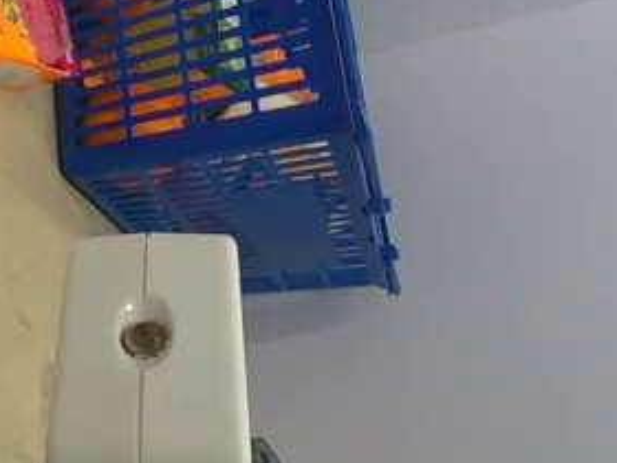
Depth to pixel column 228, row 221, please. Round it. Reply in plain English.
The estimated depth of pixel column 228, row 221 from the camera is 67 centimetres.
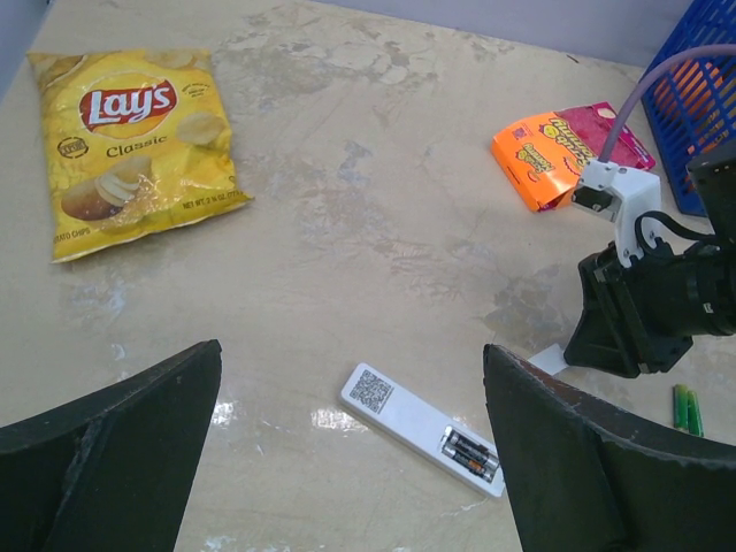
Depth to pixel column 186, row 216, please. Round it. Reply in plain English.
The estimated depth of pixel column 186, row 216 from the camera is 39 centimetres.
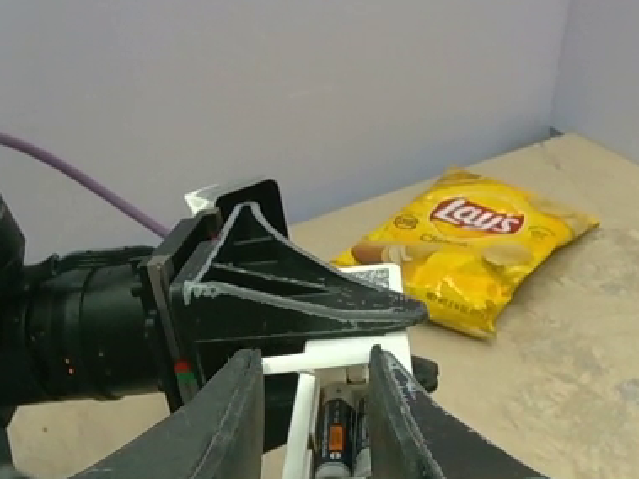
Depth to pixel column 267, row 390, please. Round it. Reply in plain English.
The estimated depth of pixel column 267, row 390 from the camera is 24 centimetres.
